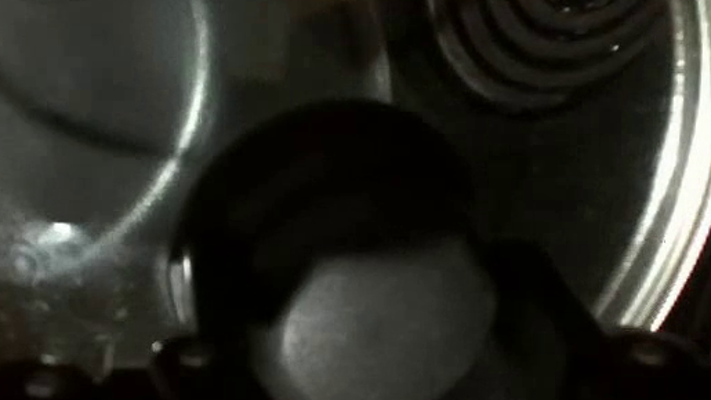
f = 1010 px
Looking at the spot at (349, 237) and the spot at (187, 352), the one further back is the spot at (349, 237).
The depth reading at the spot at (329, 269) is 0.164m.
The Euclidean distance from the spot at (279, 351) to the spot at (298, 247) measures 0.017m.
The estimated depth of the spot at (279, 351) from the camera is 0.165m.
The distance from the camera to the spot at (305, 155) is 0.178m.
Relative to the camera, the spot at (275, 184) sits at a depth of 0.176m.
